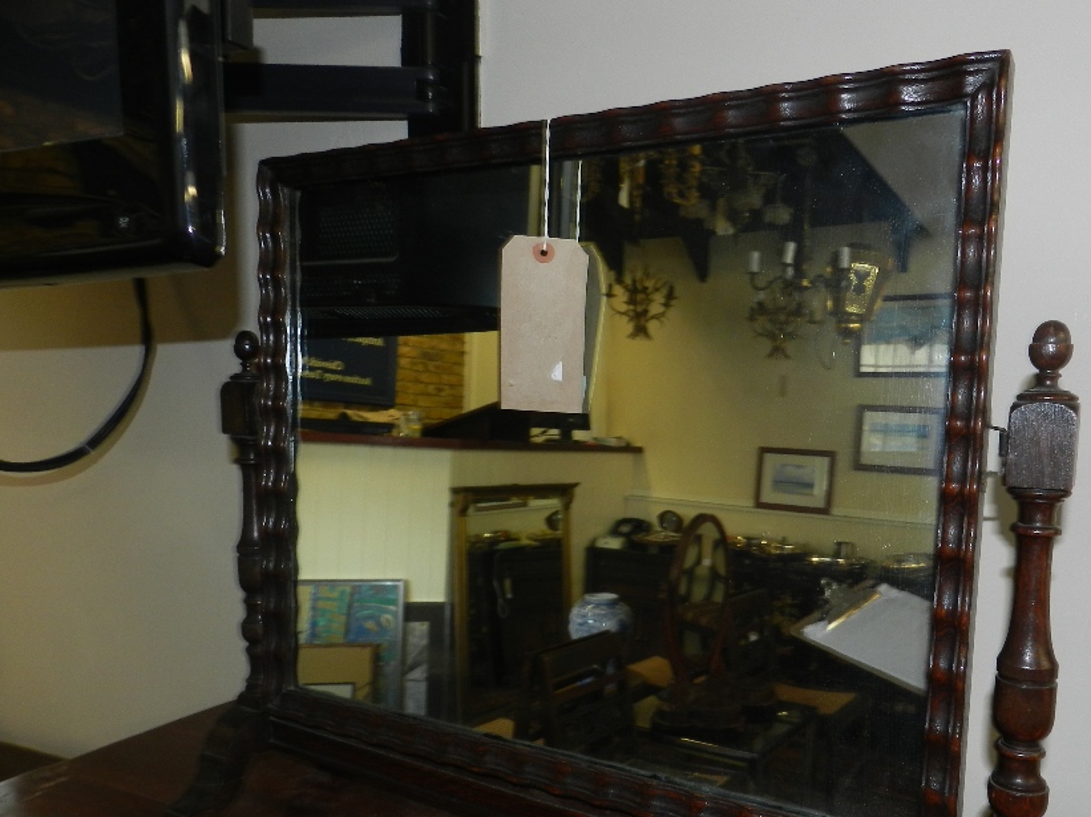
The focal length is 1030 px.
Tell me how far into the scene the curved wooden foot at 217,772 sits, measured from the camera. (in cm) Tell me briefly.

The curved wooden foot at 217,772 sits about 70.7 cm away.

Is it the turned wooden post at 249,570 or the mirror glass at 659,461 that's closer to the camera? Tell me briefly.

Closer: the mirror glass

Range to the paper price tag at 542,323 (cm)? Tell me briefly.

Roughly 62.0 cm from the viewpoint.

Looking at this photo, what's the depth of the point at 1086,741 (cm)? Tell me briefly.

66.0 cm.

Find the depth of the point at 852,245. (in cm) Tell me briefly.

Somewhere near 56.1 cm.

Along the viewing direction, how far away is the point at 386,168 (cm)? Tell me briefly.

The depth is 70.0 cm.

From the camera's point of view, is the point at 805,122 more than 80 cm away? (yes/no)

no

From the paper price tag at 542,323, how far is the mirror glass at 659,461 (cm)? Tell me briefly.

Looks like 10.9 cm.

